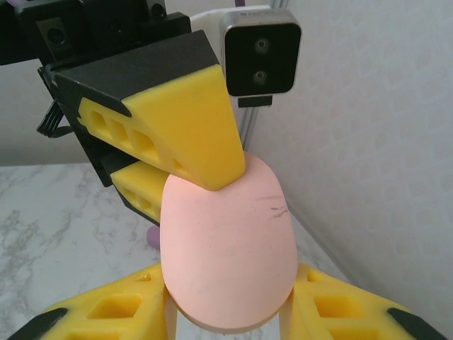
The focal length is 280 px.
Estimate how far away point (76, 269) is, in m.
0.458
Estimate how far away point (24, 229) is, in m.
0.504
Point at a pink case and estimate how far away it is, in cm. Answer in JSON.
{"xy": [226, 233], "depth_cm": 8.3}
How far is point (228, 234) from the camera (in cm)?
8.3
